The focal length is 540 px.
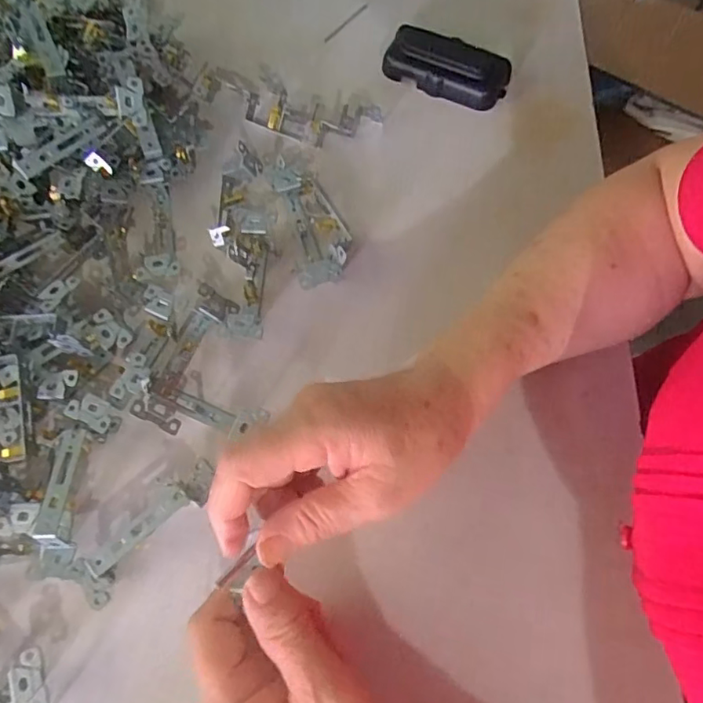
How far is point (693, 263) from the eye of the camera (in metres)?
0.346

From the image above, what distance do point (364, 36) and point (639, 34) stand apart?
0.927 meters

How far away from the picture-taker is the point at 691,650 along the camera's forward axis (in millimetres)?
222

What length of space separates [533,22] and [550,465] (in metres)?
0.419

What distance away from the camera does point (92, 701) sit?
1.055 ft

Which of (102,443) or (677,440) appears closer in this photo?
(677,440)

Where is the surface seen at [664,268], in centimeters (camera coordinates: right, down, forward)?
(19.8, -5.3, 34.3)

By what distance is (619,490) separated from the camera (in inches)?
13.83

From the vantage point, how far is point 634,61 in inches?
45.80

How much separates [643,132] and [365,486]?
946 mm

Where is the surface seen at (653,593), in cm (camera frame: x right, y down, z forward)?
(13.8, 11.0, 24.7)

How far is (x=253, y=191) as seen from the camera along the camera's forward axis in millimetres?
444

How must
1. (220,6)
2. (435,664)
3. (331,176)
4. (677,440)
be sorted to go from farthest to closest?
(220,6)
(331,176)
(435,664)
(677,440)

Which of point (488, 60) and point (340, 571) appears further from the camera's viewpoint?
point (488, 60)

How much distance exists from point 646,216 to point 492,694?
0.299 m

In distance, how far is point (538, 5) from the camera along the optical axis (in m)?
0.520

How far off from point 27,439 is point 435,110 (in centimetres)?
41.1

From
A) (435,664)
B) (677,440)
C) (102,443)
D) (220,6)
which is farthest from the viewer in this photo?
(220,6)

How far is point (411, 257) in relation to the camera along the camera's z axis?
423 mm

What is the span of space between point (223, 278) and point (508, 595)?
0.972ft

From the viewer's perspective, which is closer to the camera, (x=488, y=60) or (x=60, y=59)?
(x=60, y=59)

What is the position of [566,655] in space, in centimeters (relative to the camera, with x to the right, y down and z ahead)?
(12.7, 18.0, 32.1)

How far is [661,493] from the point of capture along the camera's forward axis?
0.248 meters
